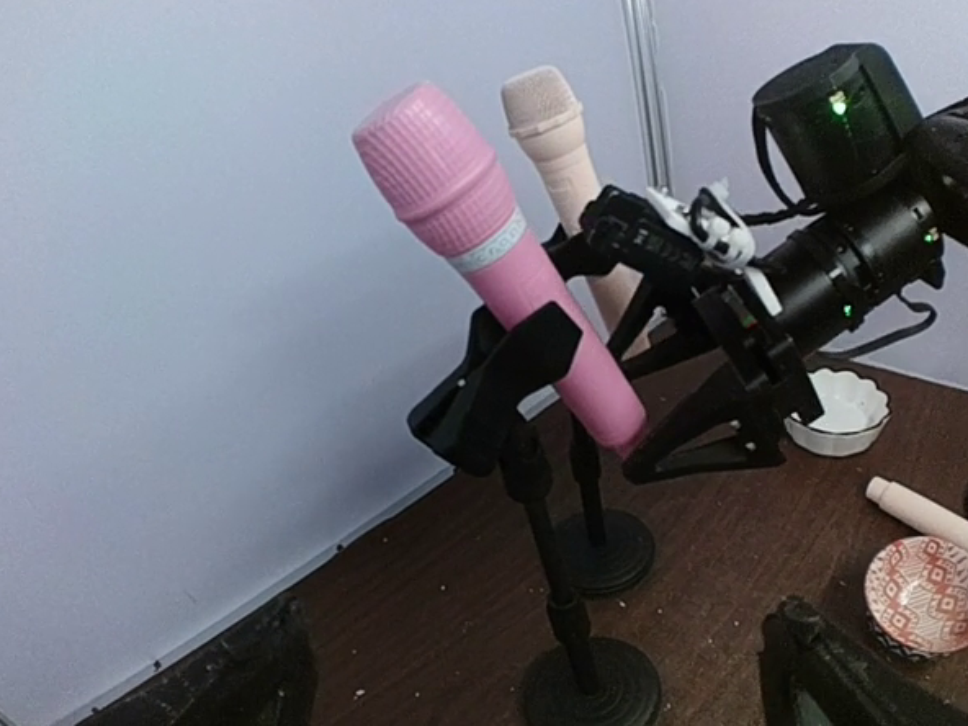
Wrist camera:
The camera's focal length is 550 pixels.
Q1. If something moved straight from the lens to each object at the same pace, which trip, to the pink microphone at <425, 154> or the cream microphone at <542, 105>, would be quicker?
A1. the pink microphone

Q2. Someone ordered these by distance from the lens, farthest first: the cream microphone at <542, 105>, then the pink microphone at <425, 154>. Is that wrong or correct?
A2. correct

